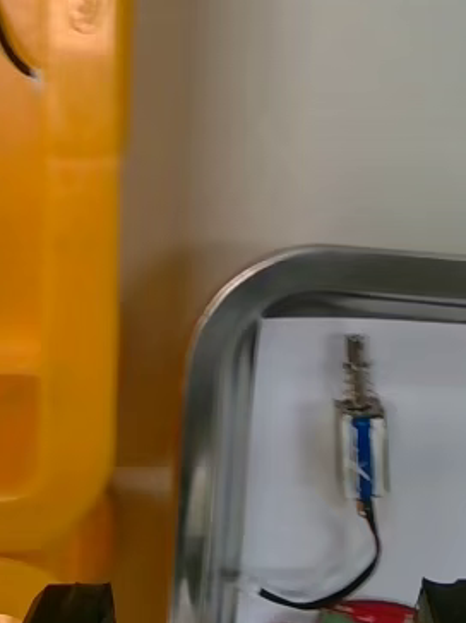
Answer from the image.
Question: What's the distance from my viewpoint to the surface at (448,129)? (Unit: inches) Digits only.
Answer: 8.1

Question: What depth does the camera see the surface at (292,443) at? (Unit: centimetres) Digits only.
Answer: 22.8

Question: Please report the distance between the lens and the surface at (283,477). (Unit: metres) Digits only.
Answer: 0.231

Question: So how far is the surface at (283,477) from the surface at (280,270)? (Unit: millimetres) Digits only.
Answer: 82

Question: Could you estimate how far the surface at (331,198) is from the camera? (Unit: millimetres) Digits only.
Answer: 211

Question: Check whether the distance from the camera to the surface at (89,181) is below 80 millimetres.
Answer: No

